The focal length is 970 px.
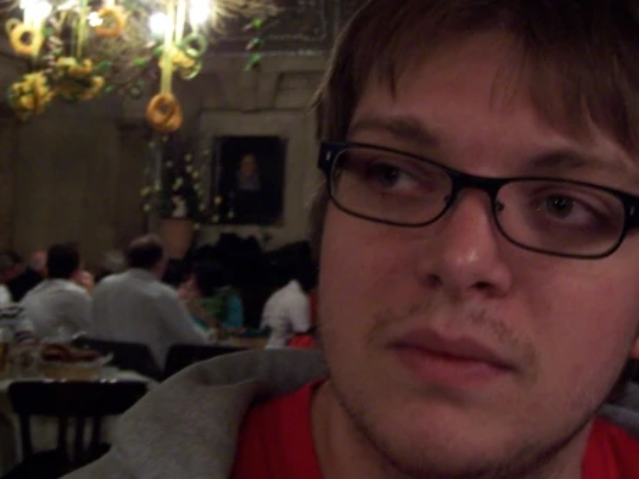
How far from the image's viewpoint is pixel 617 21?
3.48ft

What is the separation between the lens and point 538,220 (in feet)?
3.24

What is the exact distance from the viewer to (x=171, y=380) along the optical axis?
3.81 feet

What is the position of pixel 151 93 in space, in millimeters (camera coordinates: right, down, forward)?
(-1478, -1279, 8569)

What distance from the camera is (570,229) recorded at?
1.00m

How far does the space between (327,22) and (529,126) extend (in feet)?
22.1

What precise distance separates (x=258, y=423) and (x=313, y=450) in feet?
0.29

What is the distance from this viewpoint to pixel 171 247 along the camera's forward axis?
8062mm

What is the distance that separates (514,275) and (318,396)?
1.11 ft

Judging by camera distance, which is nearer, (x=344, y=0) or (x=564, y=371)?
(x=564, y=371)

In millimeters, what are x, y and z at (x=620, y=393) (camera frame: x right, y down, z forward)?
(405, 207, 1306)

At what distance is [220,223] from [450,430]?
26.6 feet

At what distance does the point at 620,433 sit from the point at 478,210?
53 centimetres

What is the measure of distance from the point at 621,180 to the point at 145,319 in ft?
15.2

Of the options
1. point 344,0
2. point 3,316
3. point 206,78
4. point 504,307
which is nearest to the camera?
point 504,307

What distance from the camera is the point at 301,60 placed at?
8606 millimetres

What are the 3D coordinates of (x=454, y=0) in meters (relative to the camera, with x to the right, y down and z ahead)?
(0.15, -0.26, 1.06)

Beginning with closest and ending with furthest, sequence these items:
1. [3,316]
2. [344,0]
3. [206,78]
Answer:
[3,316]
[344,0]
[206,78]

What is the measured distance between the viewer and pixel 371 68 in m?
1.10

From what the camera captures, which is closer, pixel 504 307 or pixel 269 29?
pixel 504 307

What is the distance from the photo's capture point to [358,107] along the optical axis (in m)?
1.11

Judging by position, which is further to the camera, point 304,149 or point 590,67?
point 304,149

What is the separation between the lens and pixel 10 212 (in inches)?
372
